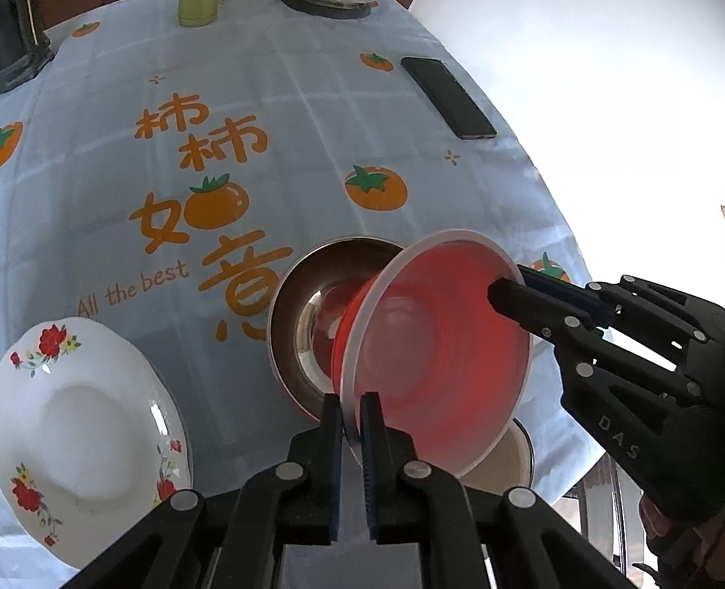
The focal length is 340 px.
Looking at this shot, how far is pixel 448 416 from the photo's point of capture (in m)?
0.171

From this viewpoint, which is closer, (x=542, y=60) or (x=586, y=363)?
(x=586, y=363)

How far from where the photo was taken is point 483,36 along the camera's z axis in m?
1.155

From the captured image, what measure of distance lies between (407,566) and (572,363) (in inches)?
9.08

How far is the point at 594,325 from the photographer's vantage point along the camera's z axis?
0.403 feet

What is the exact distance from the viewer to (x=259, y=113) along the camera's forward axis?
306mm

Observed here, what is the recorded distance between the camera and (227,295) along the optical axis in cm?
24.4

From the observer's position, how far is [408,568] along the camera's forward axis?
0.216 m

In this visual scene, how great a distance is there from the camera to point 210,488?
0.197m

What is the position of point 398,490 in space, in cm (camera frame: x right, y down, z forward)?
(0.9, 4.6, 7.1)

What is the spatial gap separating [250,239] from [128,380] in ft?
0.476

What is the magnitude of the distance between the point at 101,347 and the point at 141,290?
0.211 ft

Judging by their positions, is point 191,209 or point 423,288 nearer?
point 423,288

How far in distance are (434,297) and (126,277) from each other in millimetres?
229

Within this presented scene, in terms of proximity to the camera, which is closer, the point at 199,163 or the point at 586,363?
the point at 586,363

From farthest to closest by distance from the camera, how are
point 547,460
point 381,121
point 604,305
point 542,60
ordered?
point 542,60 → point 381,121 → point 547,460 → point 604,305

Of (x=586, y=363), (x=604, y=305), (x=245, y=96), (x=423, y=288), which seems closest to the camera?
(x=586, y=363)

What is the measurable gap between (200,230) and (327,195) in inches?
4.52

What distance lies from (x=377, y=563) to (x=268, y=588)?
0.239 metres

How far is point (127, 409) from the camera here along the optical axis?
0.592ft

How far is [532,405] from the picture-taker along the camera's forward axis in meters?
0.298

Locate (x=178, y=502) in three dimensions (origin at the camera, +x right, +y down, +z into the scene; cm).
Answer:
(-4.1, 4.6, 5.8)

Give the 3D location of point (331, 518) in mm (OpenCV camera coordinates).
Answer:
(-6, 49, 63)
